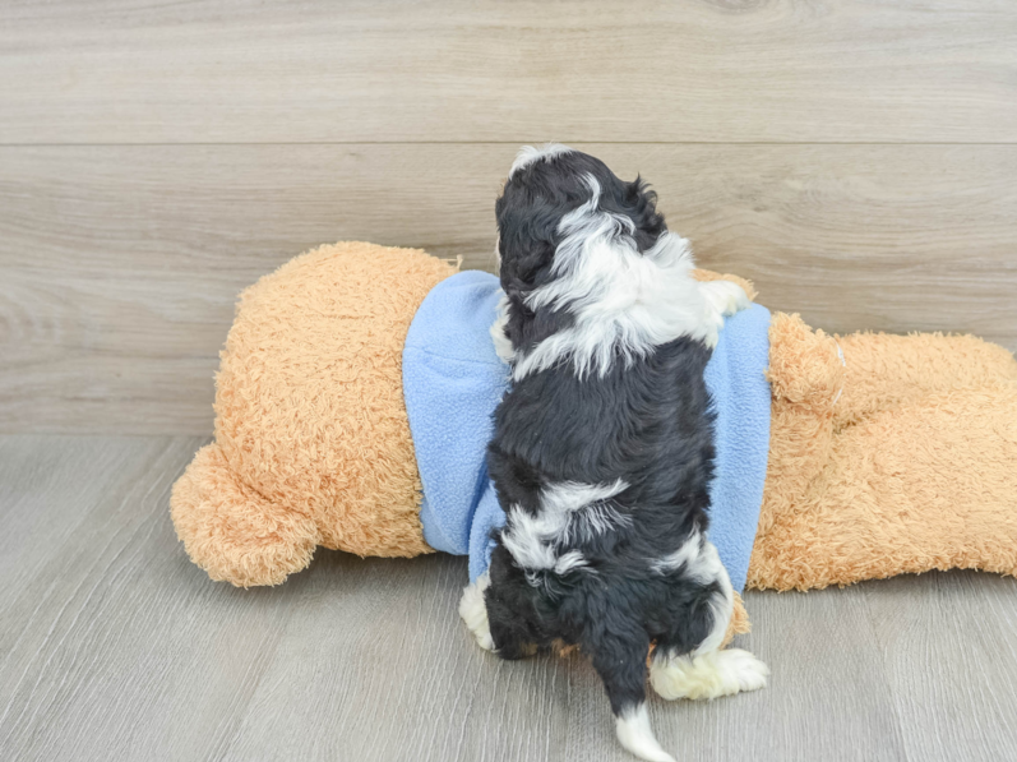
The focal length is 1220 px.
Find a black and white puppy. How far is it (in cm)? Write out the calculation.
Pixel: (604, 442)
Edge pixels: (573, 151), (634, 753)
Span in the image = sqrt((634 - 573)**2 + (753 - 151)**2) = 605 px
Real span ~ 28.8 cm
Depth = focal length * real span / span in the image = 1220 * 28.8 / 605 = 58.1 cm
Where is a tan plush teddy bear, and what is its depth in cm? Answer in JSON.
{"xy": [827, 447], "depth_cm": 66.4}
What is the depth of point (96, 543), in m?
0.729
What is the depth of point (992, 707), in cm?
60.0
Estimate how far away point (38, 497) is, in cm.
77.5
